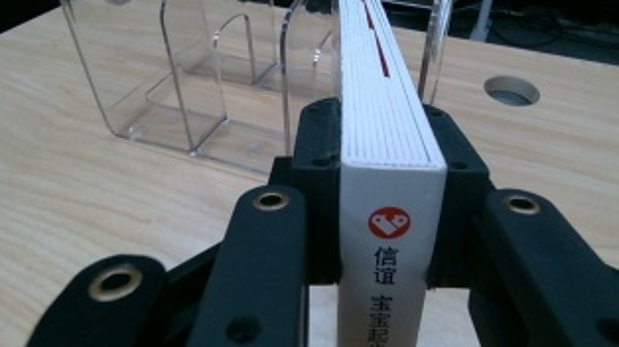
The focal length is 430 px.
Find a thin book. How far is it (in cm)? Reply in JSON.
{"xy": [383, 117], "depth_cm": 8.7}
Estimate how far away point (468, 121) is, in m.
0.36
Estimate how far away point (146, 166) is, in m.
0.32
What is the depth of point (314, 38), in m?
0.28
